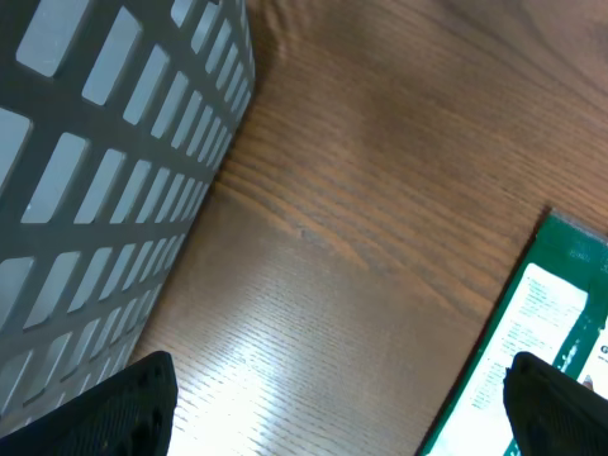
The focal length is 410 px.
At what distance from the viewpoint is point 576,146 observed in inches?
12.15

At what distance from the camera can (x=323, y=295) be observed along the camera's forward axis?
1.054ft

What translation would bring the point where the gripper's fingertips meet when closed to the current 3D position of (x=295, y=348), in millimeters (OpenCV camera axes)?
(-13, 60, 227)

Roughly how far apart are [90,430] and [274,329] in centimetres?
26.1

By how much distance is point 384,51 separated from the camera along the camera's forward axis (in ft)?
1.051

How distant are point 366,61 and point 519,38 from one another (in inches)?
4.91

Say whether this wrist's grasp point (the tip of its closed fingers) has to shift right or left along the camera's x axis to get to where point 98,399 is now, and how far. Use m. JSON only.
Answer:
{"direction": "left", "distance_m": 0.042}

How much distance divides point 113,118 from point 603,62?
362mm

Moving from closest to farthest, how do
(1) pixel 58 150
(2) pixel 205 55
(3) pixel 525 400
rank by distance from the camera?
(3) pixel 525 400 < (1) pixel 58 150 < (2) pixel 205 55

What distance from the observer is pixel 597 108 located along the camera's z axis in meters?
0.308

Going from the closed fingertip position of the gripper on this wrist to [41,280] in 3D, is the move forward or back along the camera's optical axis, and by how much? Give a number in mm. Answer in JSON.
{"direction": "forward", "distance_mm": 36}

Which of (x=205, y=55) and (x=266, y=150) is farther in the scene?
(x=266, y=150)

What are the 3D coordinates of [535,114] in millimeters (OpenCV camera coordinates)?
(184, -90, 311)

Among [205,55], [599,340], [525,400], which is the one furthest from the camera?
[599,340]

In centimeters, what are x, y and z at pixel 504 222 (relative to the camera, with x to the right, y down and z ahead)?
(15.9, -0.5, 31.2)

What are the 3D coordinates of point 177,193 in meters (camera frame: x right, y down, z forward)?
(-0.065, -0.018, 0.219)

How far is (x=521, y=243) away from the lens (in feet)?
1.018

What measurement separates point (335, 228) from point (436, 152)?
10.0cm

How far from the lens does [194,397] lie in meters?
0.328

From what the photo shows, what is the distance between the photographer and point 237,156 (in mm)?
328

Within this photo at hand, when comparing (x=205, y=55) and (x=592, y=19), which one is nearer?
(x=205, y=55)

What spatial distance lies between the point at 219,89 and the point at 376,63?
0.161 meters

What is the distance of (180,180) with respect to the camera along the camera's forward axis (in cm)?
21.1

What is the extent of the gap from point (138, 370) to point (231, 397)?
0.868 ft

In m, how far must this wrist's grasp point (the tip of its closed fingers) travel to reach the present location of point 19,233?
0.088

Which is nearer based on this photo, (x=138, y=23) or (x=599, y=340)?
(x=138, y=23)

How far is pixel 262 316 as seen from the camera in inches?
12.78
